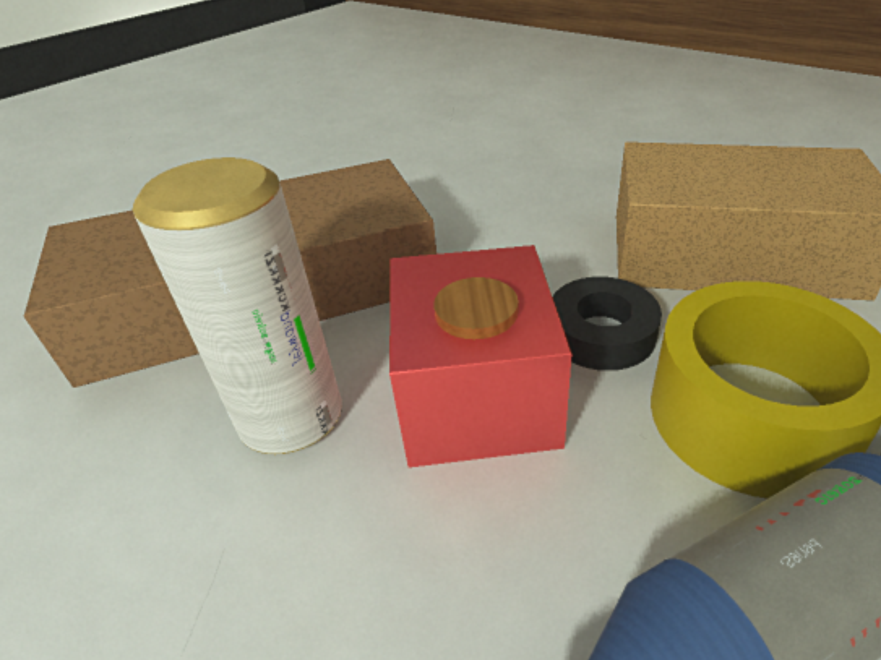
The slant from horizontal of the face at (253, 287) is 90°.
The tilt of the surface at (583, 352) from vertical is 0°.
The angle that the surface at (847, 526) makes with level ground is 1°.
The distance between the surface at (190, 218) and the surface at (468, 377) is 120 millimetres.
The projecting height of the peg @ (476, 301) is 6 millimetres.
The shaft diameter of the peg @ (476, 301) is 38 millimetres.
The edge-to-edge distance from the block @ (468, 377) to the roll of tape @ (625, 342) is 9 millimetres.
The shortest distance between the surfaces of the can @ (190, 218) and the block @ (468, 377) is 33 millimetres.
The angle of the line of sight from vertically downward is 50°.
